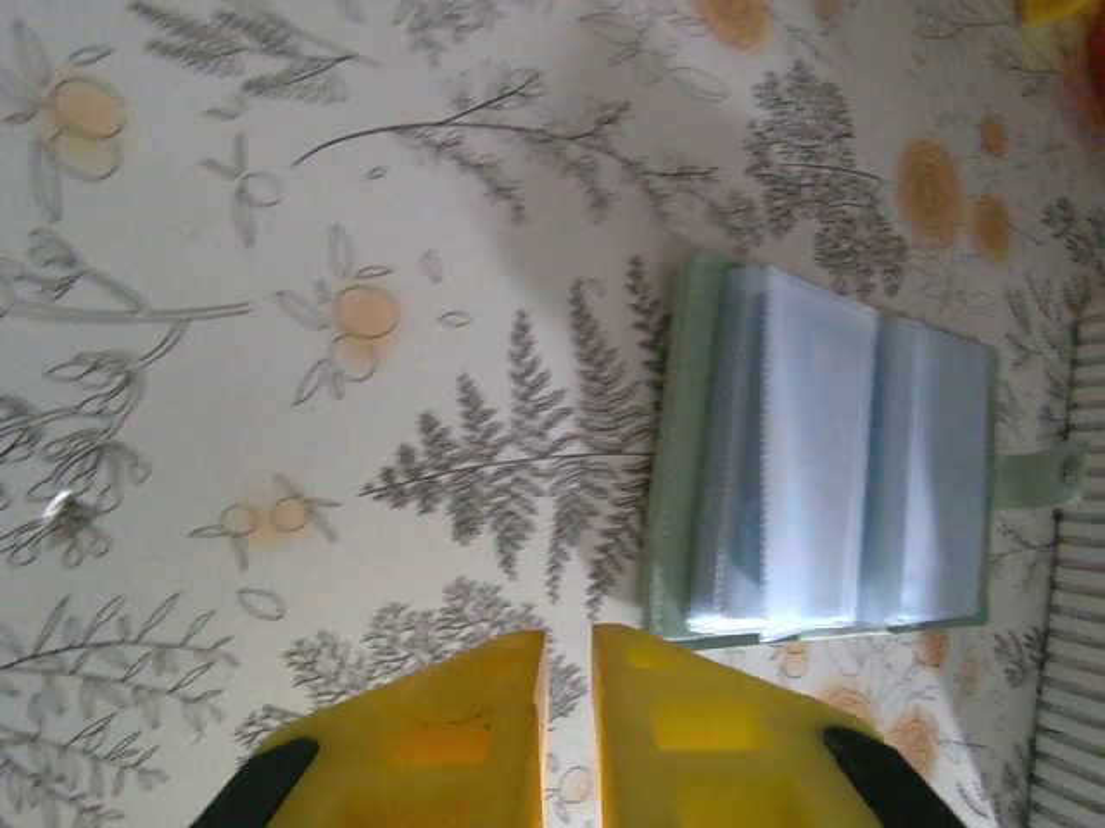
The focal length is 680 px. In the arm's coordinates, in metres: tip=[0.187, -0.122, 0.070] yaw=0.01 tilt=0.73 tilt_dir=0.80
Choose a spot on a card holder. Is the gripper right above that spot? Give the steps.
Card holder: at (829, 475)
Spot straight below the gripper: (422, 587)
Gap right in the picture ≈ 0.116 m
Gap up in the picture ≈ 0.020 m
Picture right, in the arm's axes = (cos(yaw), sin(yaw)) = (cos(0.01), sin(0.01)) = (1.000, 0.010)
Picture up, in the arm's axes = (-sin(yaw), cos(yaw)) = (-0.010, 1.000)
Move = gap right * picture right + gap up * picture up = 0.116 * (1.000, 0.010) + 0.020 * (-0.010, 1.000) = (0.116, 0.021) m
New position = tip + move = (0.187, -0.122) + (0.116, 0.021) = (0.303, -0.101) m
Length of the move = sqrt(0.116^2 + 0.021^2) = 0.118 m
Lined up (within 0.02 m)? 0.118 >= 0.02, so no
